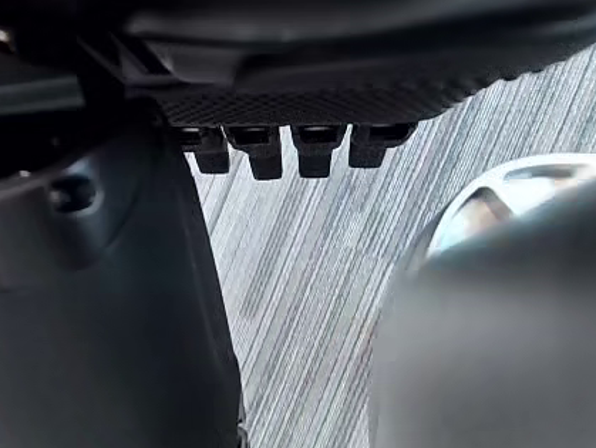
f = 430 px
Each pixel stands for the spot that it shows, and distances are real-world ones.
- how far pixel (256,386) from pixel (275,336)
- 80 millimetres
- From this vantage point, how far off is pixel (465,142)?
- 594 millimetres
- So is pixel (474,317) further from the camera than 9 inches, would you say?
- No
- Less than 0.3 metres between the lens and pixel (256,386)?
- No
